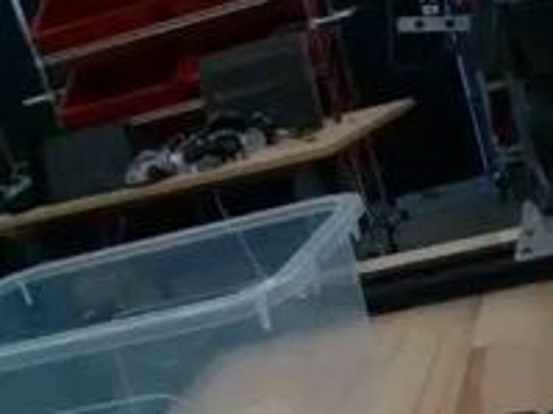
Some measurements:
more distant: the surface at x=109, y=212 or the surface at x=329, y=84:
The surface at x=329, y=84.
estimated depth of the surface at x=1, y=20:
4.06 meters.
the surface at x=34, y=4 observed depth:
3.85 meters.
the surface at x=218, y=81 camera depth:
3.18 meters.
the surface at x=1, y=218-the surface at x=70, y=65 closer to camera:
The surface at x=1, y=218.
